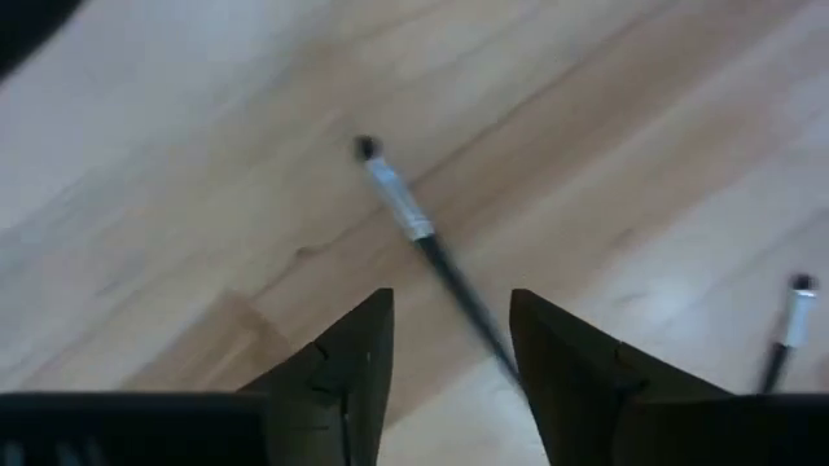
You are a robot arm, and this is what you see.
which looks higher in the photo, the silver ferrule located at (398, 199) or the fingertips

the silver ferrule located at (398, 199)

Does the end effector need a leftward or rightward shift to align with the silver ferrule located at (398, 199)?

left

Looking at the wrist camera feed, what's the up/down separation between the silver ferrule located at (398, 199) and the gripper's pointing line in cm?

2.1 up

